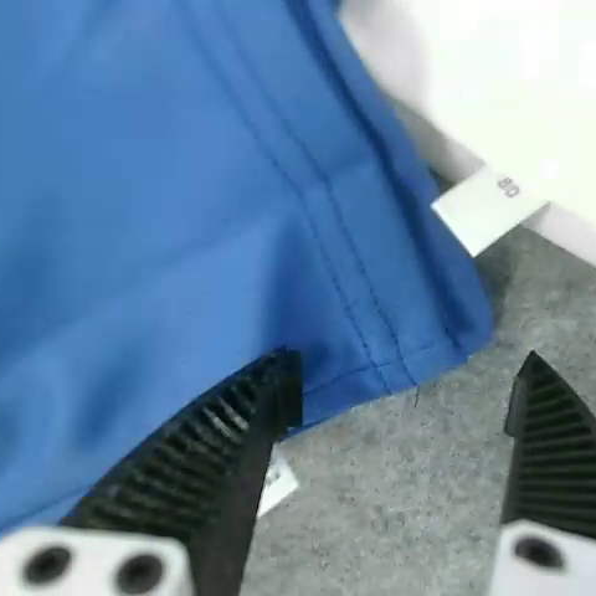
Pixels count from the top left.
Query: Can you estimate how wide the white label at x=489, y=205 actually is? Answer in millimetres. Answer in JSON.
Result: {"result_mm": 18}
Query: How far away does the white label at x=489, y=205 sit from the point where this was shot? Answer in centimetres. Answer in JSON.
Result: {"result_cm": 12.3}
